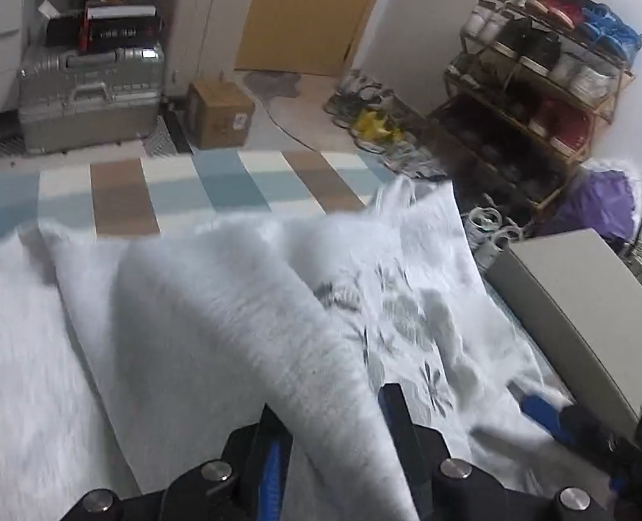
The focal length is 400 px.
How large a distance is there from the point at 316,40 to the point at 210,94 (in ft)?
3.299

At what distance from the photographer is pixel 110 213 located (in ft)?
1.277

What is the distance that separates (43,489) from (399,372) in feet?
0.855

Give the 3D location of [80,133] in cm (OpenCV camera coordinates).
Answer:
(-76.3, -42.0, 104.9)

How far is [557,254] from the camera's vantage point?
1.630 ft

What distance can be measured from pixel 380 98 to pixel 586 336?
1666mm

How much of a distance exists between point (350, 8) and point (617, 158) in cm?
157.4

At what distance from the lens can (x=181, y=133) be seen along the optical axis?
4.325 ft

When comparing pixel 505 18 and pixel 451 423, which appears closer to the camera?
pixel 451 423

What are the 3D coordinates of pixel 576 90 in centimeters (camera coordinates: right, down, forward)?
(78.2, -55.6, 96.5)

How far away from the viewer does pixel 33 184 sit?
15.04 inches

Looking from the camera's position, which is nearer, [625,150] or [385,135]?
[625,150]

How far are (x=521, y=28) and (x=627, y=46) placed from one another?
37.3 centimetres

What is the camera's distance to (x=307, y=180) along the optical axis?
0.536 m

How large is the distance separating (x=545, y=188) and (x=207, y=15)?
51.16 inches

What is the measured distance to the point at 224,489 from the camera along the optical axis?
0.074 metres

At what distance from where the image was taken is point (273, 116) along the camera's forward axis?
1601mm

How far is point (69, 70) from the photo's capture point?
88.5 centimetres

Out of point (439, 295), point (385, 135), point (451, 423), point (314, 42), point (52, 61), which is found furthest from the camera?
point (314, 42)

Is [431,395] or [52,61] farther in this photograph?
[52,61]

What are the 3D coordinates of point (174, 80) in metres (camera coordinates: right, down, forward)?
(-0.538, -0.667, 1.279)

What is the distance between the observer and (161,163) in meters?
0.475

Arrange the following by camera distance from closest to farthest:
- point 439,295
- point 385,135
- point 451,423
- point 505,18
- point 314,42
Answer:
1. point 451,423
2. point 439,295
3. point 505,18
4. point 385,135
5. point 314,42
